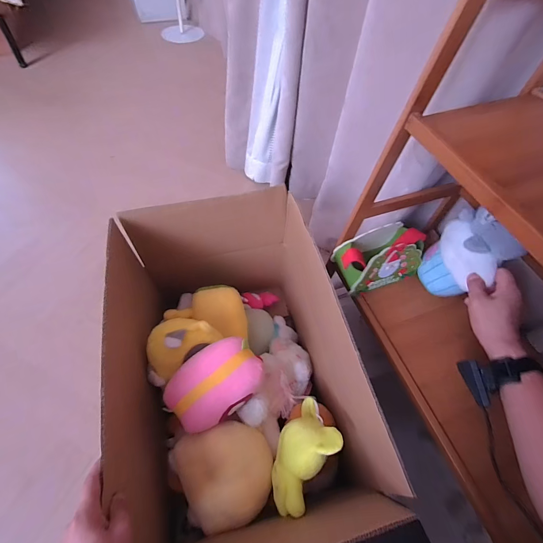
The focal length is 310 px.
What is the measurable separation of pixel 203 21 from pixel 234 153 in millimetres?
1556

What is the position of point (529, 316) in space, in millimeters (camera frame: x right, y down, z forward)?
(502, 87, 598)

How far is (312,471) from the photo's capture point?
0.53 meters

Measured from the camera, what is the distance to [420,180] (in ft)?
1.87

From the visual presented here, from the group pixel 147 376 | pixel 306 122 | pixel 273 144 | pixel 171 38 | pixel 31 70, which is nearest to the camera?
pixel 147 376

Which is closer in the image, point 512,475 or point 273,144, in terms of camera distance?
point 512,475

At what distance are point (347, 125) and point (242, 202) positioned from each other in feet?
1.10

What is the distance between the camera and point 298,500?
0.52 m

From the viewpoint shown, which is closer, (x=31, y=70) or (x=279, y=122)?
(x=279, y=122)

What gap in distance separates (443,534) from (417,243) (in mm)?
696

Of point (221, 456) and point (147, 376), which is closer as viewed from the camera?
point (221, 456)

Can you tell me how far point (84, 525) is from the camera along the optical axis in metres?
0.35

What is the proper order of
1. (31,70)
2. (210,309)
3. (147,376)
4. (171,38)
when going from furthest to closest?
(171,38), (31,70), (210,309), (147,376)

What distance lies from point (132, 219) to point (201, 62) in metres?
2.02

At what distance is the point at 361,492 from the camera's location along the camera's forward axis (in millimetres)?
563

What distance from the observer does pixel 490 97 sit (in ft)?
1.56

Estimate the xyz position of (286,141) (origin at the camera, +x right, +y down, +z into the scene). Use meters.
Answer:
(0.055, -0.464, 1.099)

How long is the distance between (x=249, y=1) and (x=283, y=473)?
1227 millimetres

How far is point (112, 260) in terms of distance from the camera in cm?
60.3

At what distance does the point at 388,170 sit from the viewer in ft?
1.61

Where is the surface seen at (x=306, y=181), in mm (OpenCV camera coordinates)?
(141, -362, 1236)

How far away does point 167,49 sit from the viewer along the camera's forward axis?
81.77 inches

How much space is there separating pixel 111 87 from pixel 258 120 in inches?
52.12
